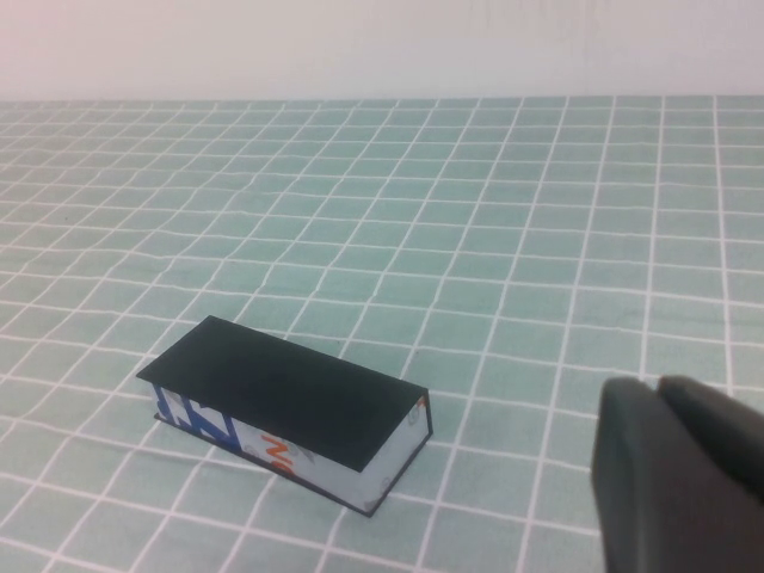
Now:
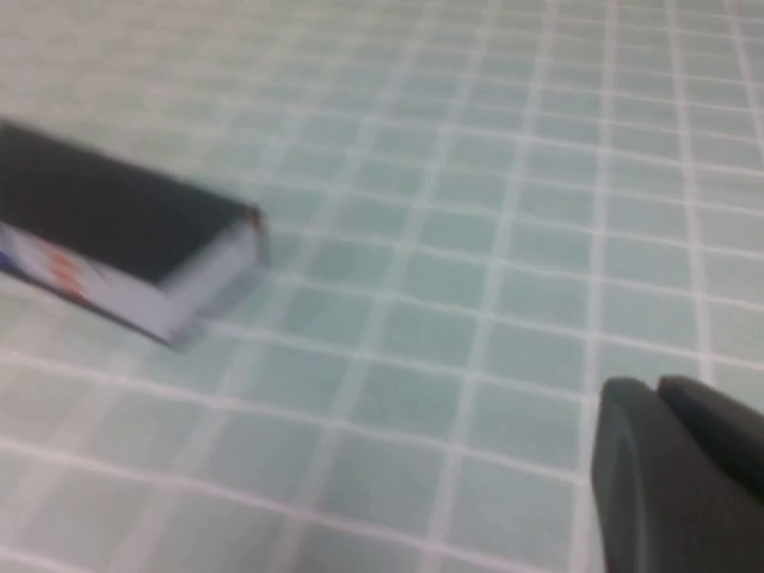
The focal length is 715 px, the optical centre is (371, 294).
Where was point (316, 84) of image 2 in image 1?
[450, 249]
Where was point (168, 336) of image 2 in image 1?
[365, 507]
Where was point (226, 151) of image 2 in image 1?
[382, 322]
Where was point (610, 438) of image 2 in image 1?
on the gripper
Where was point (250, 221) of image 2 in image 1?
[422, 403]
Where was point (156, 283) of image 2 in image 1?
[354, 466]
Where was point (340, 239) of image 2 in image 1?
[491, 403]
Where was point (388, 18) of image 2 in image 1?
[504, 176]
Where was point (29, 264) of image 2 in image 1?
[248, 447]
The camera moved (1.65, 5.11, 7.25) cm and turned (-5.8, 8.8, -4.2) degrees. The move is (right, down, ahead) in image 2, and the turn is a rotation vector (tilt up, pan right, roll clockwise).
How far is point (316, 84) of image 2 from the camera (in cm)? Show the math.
Same point in image 1: (450, 249)
Lens distortion: small
Corrected for the turn = (450, 249) rotated by (5.8, -8.8, 4.2) degrees = (346, 178)
Shift in y = 178 − 84 = 94 px
Pixels from centre = 178 − 294 = -116 px
Depth = (focal length × move down − pixels from centre × move ahead) / shift = (715 × 5.11 − (-116) × 7.25) / 94 = (3653.65 − (-841)) / 94 = 4494.65 / 94 = 47.8 cm
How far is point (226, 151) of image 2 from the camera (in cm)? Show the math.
Same point in image 1: (382, 322)
Lens distortion: small
Corrected for the turn = (382, 322) rotated by (5.8, -8.8, 4.2) degrees = (272, 246)
Shift in y = 246 − 151 = 95 px
Pixels from centre = 246 − 294 = -48 px
Depth = (focal length × move down − pixels from centre × move ahead) / shift = (715 × 5.11 − (-48) × 7.25) / 95 = (3653.65 − (-348)) / 95 = 4001.65 / 95 = 42.1 cm
